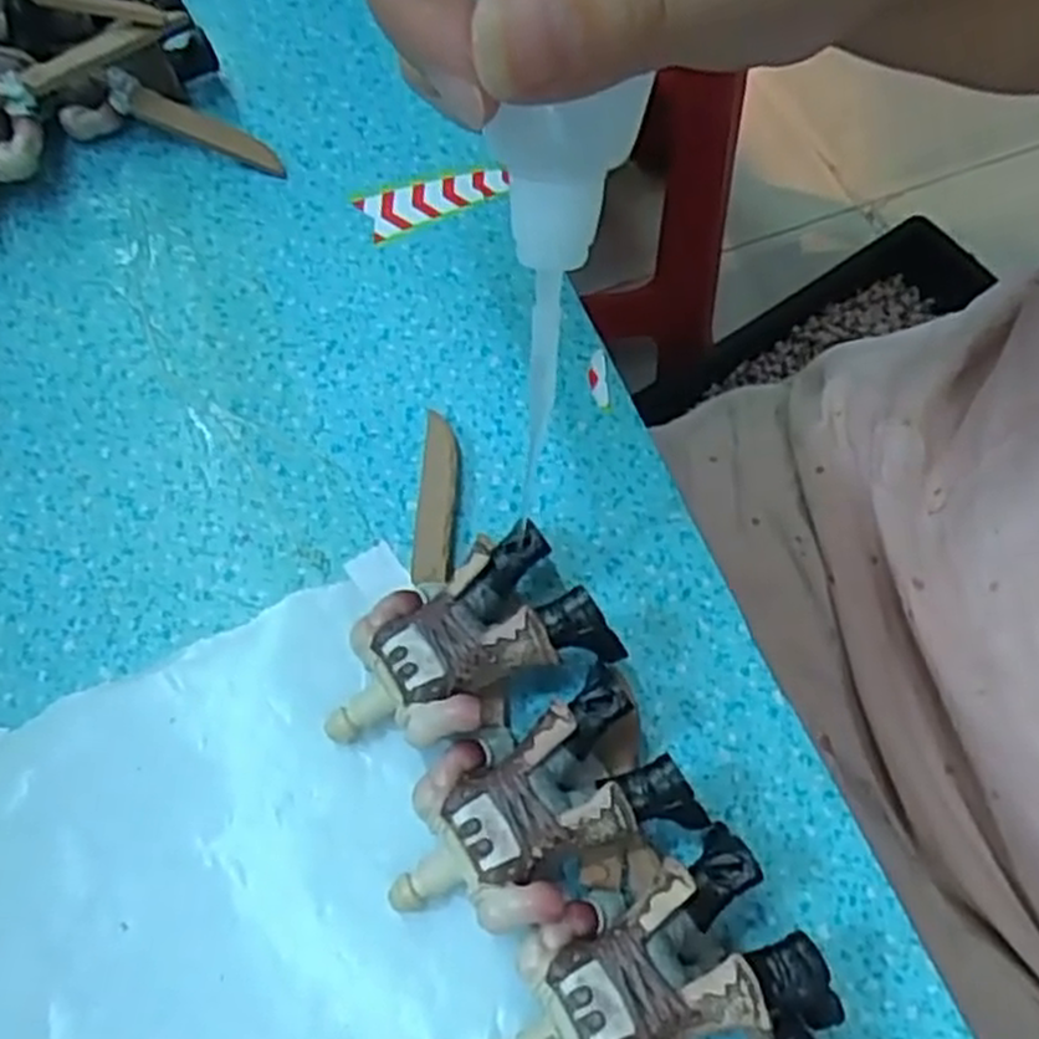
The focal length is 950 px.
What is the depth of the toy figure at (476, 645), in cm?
19.9
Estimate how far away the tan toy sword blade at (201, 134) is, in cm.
26.6
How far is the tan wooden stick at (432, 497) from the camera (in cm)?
22.6
